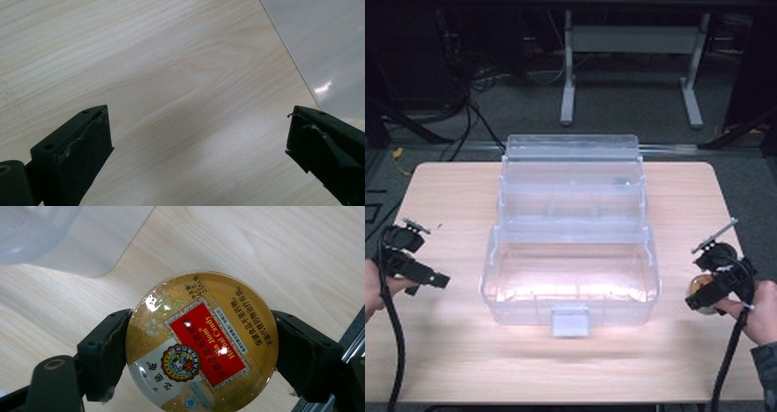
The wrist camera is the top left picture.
Question: How far are the box located at [325, 49] and the surface at [310, 145] from each other? Use a full sentence.
Answer: From the box located at [325, 49] to the surface at [310, 145] it is 15.0 centimetres.

Question: Compute the depth of the box located at [325, 49] in camera coordinates. Use a full sentence.
Answer: The distance from the camera to the box located at [325, 49] comes out to 18.2 centimetres.

Question: From the camera, how far is the surface at [270, 48]? Use a full sentence.
Answer: From the viewpoint of this photo, the surface at [270, 48] is 17.8 centimetres away.

Question: Can you tell me which is farther away, the surface at [350, 81] or the surface at [310, 145]? Use a full sentence.
Answer: Looking at the surface at [350, 81] and the surface at [310, 145], the one further back is the surface at [350, 81].

Question: Work out how far the surface at [227, 25] is from the camera's viewpoint. Use a full sentence.
Answer: The surface at [227, 25] lies at roughly 17.6 centimetres from the camera.

Question: Less than 8 centimetres between the lens and the surface at [49, 56]? Yes or no?
Answer: no

Question: How far apart, point to point, are the surface at [49, 56] and the surface at [270, 48]? Use a full sentence.
Answer: Taking depth into account, the surface at [49, 56] and the surface at [270, 48] are 19.8 centimetres apart.

Question: What's the distance from my viewpoint to the surface at [200, 170]? Use a full sentence.
Answer: From the viewpoint of this photo, the surface at [200, 170] is 16.7 centimetres away.

